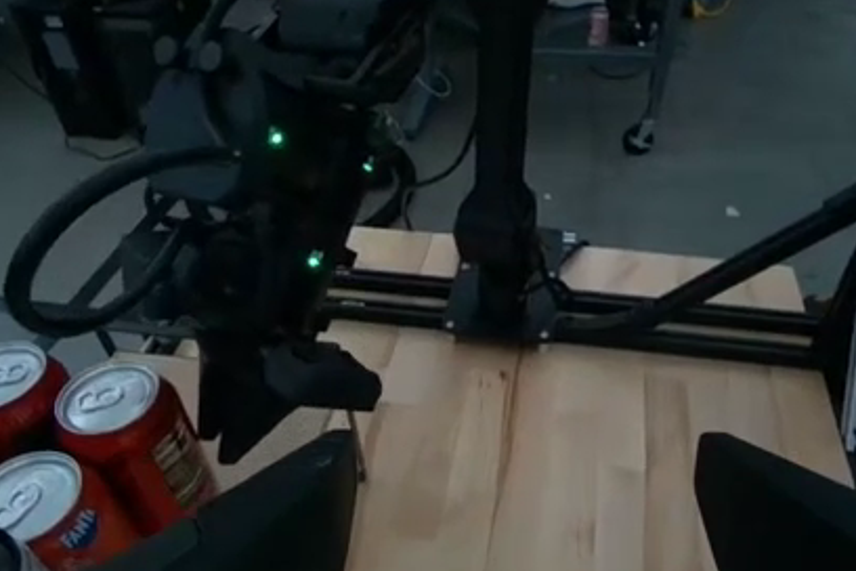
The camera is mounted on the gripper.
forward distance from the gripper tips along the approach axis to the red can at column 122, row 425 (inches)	9
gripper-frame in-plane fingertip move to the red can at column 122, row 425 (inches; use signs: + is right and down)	-8, 4
